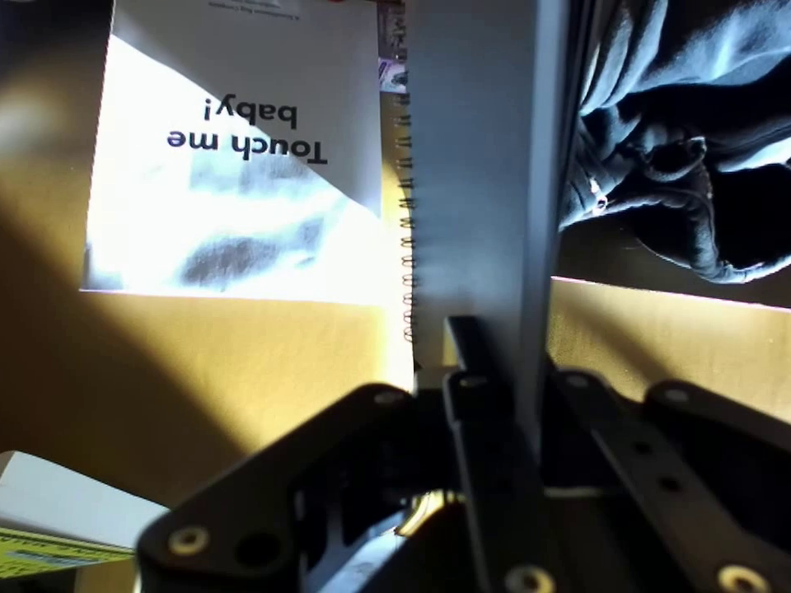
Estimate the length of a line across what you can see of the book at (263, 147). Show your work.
Actual span ≈ 22.5 cm
Edges: (96, 140), (379, 153)
Apparent span = √((379 − 96)² + (153 − 140)²) = 283 px
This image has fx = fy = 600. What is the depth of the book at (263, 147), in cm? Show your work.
Distance from the camera = focal length × actual span ÷ apparent span = 600 × 22.5 ÷ 283 = 47.7 cm
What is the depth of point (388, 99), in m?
0.540
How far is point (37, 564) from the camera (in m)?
0.461
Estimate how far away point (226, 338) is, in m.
0.488
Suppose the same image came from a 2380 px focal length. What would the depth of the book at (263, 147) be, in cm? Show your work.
Distance from the camera = focal length × actual span ÷ apparent span = 2380 × 22.5 ÷ 283 = 189.2 cm
